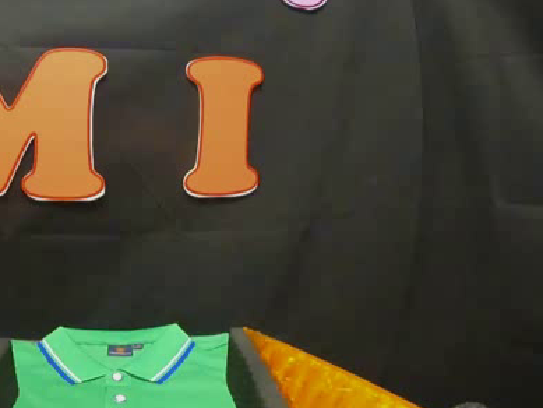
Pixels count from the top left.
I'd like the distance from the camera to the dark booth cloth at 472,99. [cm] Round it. Approx. 102 cm
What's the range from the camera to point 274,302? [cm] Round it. Approx. 107 cm
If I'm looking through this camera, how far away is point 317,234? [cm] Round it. Approx. 107 cm
